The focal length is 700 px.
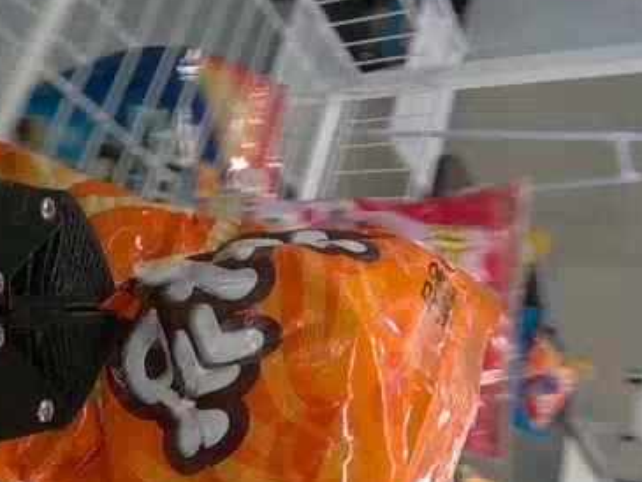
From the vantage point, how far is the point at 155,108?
515 mm

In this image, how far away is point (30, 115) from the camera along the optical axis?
0.546m

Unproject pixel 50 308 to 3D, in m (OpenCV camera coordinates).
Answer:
(-0.055, 0.014, 0.142)

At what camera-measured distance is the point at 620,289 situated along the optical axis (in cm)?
180.6

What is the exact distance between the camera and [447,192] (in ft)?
4.622

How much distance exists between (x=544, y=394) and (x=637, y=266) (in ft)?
1.354

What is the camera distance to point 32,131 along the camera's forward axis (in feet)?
1.762

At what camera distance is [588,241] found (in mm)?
1756

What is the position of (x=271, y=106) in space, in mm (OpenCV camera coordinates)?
(-39, -107, 569)

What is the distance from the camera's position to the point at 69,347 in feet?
0.475

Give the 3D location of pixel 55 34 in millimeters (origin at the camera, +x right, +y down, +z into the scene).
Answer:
(-138, -107, 377)

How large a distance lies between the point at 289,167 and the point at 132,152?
5.07 inches

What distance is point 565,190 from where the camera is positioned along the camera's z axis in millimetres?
1806

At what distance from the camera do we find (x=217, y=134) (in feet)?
1.737
